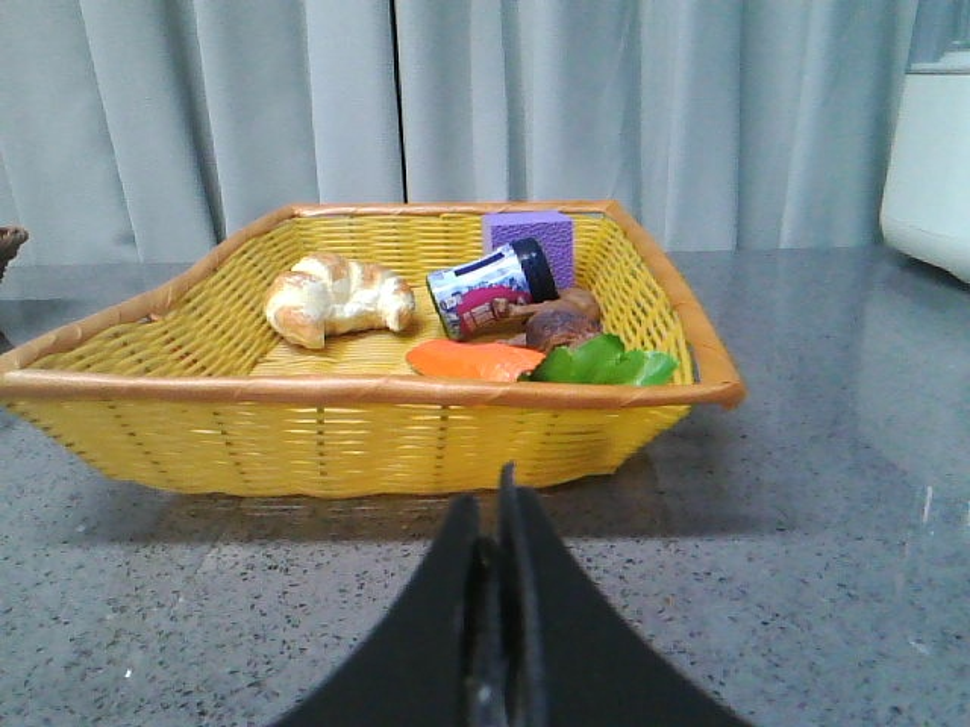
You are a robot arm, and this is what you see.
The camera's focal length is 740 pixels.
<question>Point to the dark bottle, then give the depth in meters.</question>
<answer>(494,285), 0.475 m</answer>
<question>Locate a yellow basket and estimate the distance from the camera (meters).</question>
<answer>(362,432), 0.275 m</answer>
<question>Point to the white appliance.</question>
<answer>(934,167)</answer>
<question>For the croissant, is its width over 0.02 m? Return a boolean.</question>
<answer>True</answer>
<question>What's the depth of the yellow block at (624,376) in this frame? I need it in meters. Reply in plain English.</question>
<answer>I can't see the yellow block here.</answer>
